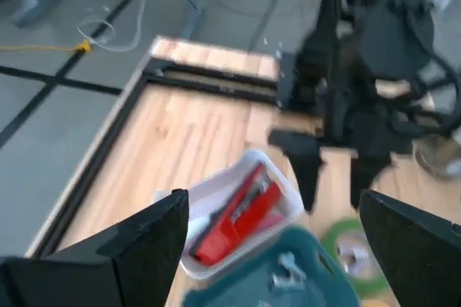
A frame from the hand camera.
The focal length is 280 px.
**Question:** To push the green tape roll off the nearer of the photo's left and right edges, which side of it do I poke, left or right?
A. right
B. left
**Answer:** B

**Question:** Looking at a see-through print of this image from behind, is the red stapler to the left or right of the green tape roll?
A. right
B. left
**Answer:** A

